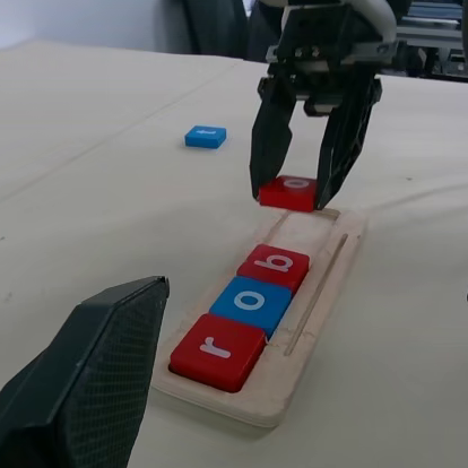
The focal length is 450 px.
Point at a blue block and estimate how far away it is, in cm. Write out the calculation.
Position in the image: (206, 136)
Opposite edges: (184, 137), (226, 137)
Apparent size = 226 − 184 = 42 px
Physical size ≈ 3.8 cm
Depth = focal length × physical size / apparent size = 450 × 3.8 / 42 = 40.7 cm
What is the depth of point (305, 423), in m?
0.172
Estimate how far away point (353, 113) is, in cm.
21.5
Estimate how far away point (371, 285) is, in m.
0.248
